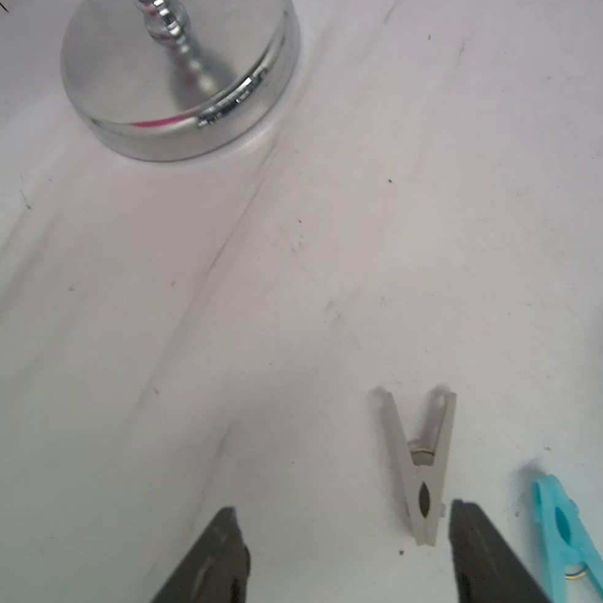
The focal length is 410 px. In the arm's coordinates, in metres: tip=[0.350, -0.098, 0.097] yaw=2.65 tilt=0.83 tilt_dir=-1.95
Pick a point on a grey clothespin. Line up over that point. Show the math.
Grey clothespin: at (421, 465)
Going straight down, the gripper lands at: (357, 487)
Offset right in the image ≈ 0.027 m
Offset up in the image ≈ 0.009 m
Image right, in the arm's axes = (cos(yaw), sin(yaw)) = (cos(2.65), sin(2.65)) = (-0.882, 0.472)
Image up, in the arm's axes = (-sin(yaw), cos(yaw)) = (-0.472, -0.882)
Move = offset right * image right + offset up * image up = 0.027 * (-0.882, 0.472) + 0.009 * (-0.472, -0.882) = (-0.028, 0.005) m
New position = tip + move = (0.350, -0.098) + (-0.028, 0.005) = (0.322, -0.093) m
Distance to move = sqrt((-0.028)^2 + 0.005^2) = 0.028 m
Lined up already (within 0.02 m)? 0.028 >= 0.02, so no
